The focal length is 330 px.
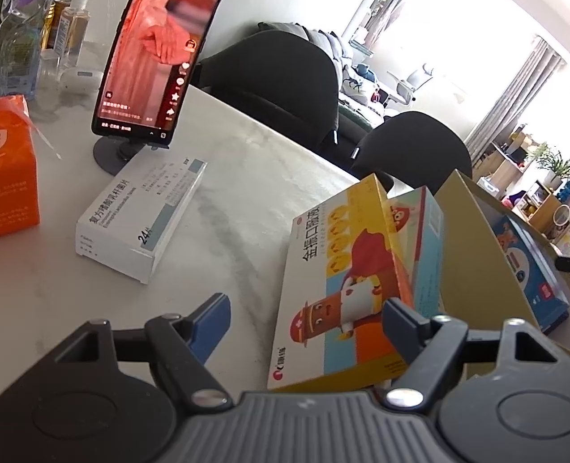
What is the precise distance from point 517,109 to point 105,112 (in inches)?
200.62

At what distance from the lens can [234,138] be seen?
441 millimetres

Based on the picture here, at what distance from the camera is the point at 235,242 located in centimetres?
30.0

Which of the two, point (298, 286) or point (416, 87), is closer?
point (298, 286)

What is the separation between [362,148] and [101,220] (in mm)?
868

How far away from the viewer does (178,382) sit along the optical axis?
0.222 feet

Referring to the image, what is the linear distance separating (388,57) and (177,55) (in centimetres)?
460.6

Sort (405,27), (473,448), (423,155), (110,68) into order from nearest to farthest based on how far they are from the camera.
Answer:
(473,448) → (110,68) → (423,155) → (405,27)

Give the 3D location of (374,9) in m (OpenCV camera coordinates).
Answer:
(1.096, -2.830, 3.450)

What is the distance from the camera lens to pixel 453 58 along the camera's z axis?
12.076 feet

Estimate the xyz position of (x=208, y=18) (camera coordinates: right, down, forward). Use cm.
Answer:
(-6.7, -17.9, 23.6)

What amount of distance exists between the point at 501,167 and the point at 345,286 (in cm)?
448.4

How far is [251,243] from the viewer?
1.012 ft

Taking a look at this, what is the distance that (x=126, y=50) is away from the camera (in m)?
0.220

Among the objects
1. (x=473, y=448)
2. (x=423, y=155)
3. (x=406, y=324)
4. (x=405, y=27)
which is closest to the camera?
(x=473, y=448)

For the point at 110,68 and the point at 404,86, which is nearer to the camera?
the point at 110,68

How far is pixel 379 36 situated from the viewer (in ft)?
12.656

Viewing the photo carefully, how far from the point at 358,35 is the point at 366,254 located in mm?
4417

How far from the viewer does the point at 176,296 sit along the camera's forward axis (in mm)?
229

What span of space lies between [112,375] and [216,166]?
13.02 inches

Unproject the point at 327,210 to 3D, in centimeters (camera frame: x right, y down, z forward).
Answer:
(3.9, -1.9, 30.6)

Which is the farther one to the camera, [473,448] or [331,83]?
[331,83]

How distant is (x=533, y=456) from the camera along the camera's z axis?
0.037 metres
